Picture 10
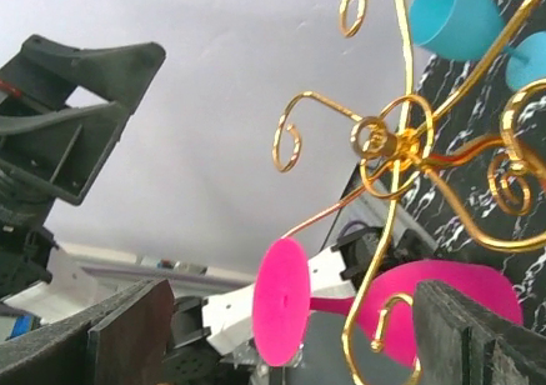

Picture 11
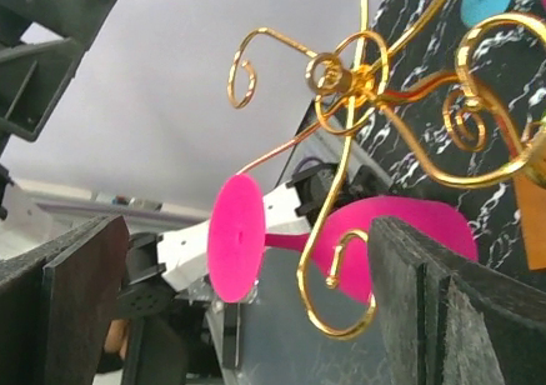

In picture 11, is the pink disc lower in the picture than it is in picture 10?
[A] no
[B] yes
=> A
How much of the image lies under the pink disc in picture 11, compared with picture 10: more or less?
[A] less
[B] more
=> B
